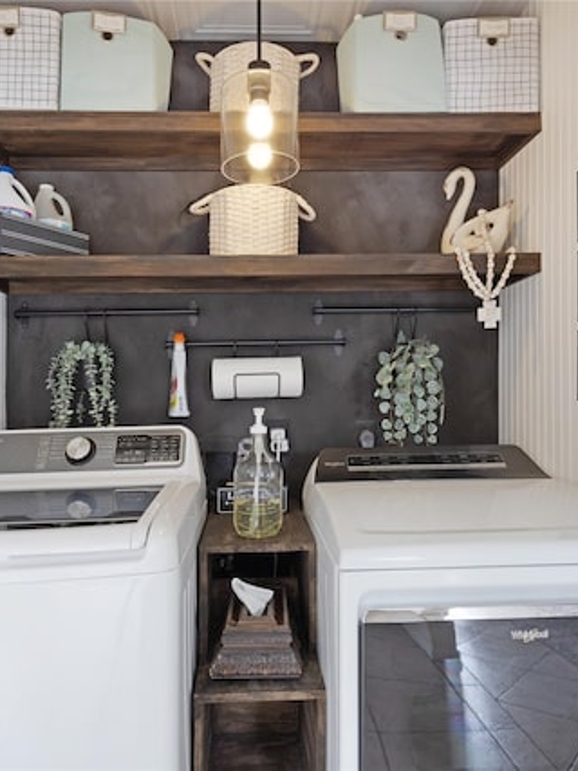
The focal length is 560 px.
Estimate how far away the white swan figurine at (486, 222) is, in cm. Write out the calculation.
Edge pixels: (467, 167), (467, 252)
Real size ≈ 27.4 cm
Size in pixels = 252 − 167 = 85 px
Depth = focal length × real size / size in pixels = 560 × 27.4 / 85 = 180.5 cm
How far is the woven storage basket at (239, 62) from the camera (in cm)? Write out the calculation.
Edge pixels: (209, 85), (318, 55)
Real size ≈ 35.0 cm
Size in pixels = √((318 − 209)² + (85 − 55)²) = 113 px
Depth = focal length × real size / size in pixels = 560 × 35.0 / 113 = 173.5 cm
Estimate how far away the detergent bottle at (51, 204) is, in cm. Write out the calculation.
Edge pixels: (52, 185), (52, 226)
Real size ≈ 14.0 cm
Size in pixels = 226 − 185 = 41 px
Depth = focal length × real size / size in pixels = 560 × 14.0 / 41 = 191.2 cm
